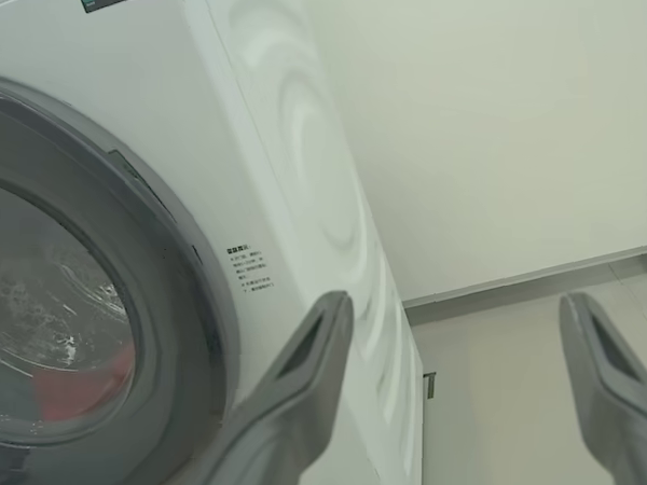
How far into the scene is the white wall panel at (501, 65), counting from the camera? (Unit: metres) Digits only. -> 0.889
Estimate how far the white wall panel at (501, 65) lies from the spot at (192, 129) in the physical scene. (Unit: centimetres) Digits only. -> 63.5
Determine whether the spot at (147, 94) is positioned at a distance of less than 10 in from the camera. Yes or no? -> no
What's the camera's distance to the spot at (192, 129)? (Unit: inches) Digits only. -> 17.7
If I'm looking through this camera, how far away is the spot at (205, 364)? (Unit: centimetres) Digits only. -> 48.2
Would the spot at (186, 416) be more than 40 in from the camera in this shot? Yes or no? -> no
